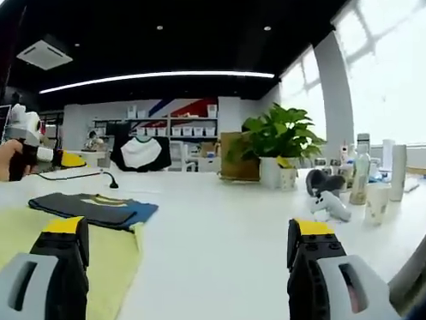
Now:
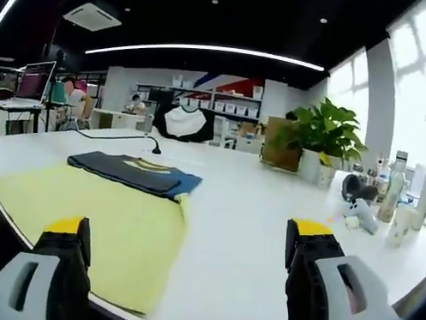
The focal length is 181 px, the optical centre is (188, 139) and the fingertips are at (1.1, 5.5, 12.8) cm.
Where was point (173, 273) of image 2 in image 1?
[130, 298]
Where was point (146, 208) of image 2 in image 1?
[101, 241]
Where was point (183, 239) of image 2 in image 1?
[138, 266]
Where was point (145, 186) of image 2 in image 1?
[101, 221]
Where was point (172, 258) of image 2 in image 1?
[128, 285]
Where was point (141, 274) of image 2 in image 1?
[99, 301]
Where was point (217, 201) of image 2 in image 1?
[173, 225]
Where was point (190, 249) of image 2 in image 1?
[146, 274]
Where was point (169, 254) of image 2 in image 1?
[125, 281]
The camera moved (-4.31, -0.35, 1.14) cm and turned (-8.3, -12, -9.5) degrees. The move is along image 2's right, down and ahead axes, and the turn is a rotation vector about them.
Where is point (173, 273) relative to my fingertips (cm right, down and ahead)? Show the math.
Match in image 1: (130, 298)
Lens distortion: too large to triangulate
Estimated depth ≈ 15.5 cm
Right of the camera ≈ -1.6 cm
Down from the camera ≈ 14.4 cm
From the fingertips = (right, down, depth) - fingertips = (-1.6, 14.4, 15.5) - (1.1, 5.5, 12.8) = (-2.7, 8.9, 2.7) cm
Would closing now pinch that exact spot? no
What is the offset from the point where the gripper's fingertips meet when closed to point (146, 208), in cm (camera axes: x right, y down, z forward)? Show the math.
Match in image 1: (101, 241)
Lens distortion: too large to triangulate
Estimated depth ≈ 28.7 cm
Right of the camera ≈ -7.2 cm
Down from the camera ≈ 11.7 cm
From the fingertips = (right, down, depth) - fingertips = (-7.2, 11.7, 28.7) - (1.1, 5.5, 12.8) = (-8.3, 6.2, 15.9) cm
Would closing now pinch that exact spot? no
